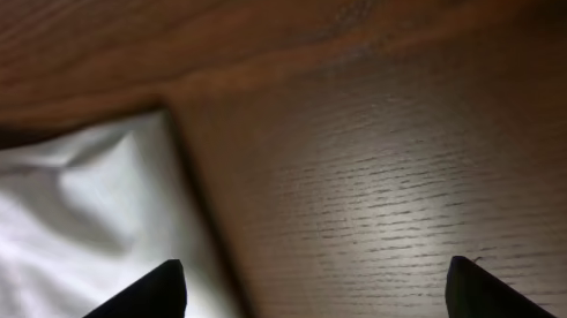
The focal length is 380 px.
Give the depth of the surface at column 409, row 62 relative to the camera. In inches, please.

Looks like 6in.

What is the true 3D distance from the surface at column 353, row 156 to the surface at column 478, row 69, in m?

Best guess: 0.07m.

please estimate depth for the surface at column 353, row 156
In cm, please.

19cm from the camera.

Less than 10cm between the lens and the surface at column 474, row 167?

no

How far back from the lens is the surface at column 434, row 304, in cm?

It's roughly 20cm from the lens.

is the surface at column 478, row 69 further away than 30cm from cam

no

